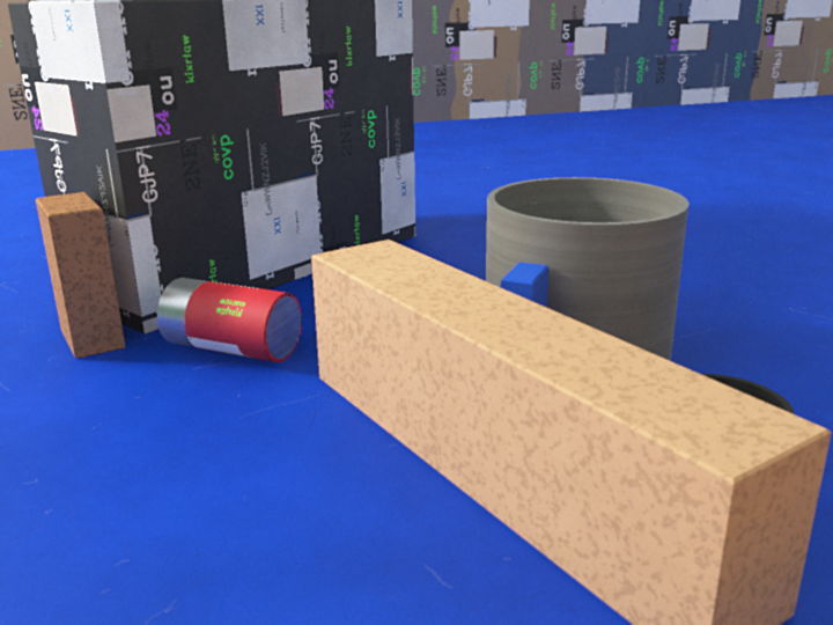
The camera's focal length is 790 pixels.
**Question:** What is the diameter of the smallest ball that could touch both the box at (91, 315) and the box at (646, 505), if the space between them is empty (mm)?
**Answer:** 107 millimeters.

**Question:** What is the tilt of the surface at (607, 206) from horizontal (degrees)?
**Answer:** 90 degrees.

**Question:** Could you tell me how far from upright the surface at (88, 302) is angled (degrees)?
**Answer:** 0 degrees.

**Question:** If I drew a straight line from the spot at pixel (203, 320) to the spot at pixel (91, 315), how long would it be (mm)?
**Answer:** 57 millimeters.

